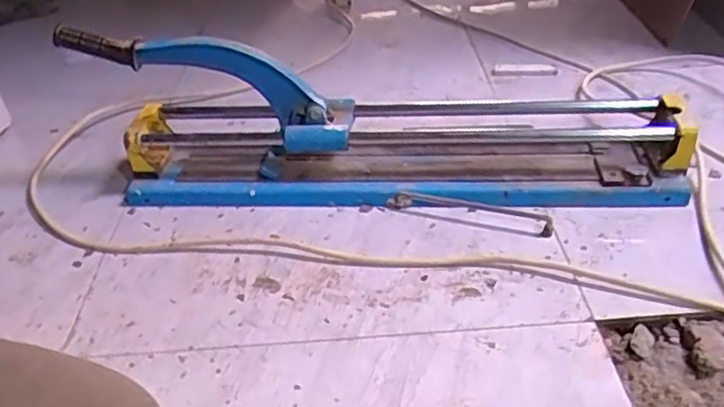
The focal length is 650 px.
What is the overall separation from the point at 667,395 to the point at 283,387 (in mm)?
403

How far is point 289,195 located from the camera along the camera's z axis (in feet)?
3.106

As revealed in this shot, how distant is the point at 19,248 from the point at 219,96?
0.513 meters

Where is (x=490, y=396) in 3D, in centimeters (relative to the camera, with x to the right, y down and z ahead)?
(13.0, 19.6, 65.4)

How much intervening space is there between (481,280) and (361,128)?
0.325m

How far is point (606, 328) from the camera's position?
2.434 ft

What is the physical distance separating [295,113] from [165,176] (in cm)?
22.6

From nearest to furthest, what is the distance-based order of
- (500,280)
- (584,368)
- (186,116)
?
1. (584,368)
2. (500,280)
3. (186,116)

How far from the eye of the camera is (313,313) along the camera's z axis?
76.7cm

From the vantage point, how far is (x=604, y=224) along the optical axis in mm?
884

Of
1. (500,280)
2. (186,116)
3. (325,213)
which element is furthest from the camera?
(186,116)

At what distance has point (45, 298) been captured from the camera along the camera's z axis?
0.825 m

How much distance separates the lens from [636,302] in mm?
756

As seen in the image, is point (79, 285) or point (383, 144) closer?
point (79, 285)

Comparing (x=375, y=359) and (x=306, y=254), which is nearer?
(x=375, y=359)

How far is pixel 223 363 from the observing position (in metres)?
0.710

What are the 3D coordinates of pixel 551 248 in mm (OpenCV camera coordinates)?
(248, 59, 842)

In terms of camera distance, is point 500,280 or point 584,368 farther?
point 500,280

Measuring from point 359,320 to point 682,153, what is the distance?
521mm

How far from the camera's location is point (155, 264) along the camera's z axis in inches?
33.41

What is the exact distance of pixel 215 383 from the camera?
69.1cm

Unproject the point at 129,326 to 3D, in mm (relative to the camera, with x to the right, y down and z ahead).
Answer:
(-275, 146, 766)

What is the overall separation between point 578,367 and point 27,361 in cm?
53.5
